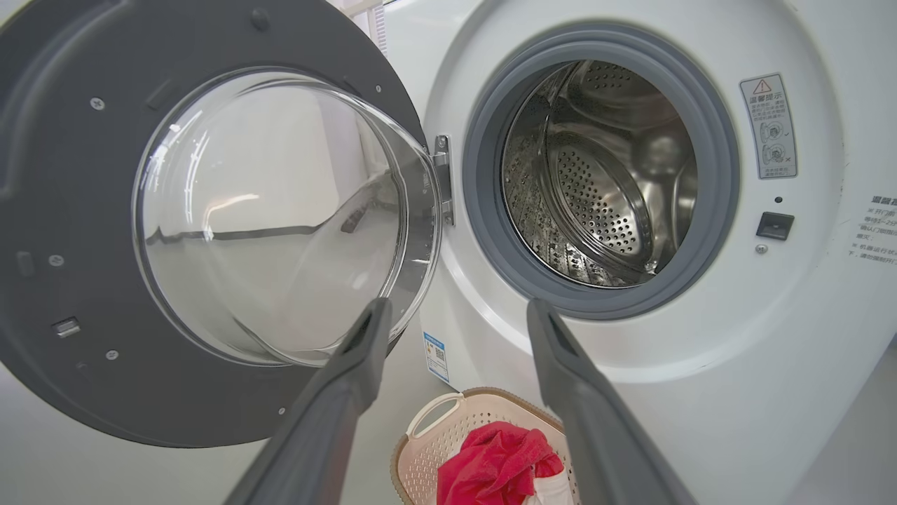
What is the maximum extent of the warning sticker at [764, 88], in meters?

Approximately 0.082 meters

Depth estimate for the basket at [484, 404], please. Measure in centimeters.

Approximately 56.7 centimeters

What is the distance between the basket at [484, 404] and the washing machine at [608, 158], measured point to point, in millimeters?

Approximately 527 millimeters

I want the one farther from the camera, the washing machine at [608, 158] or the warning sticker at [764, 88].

The washing machine

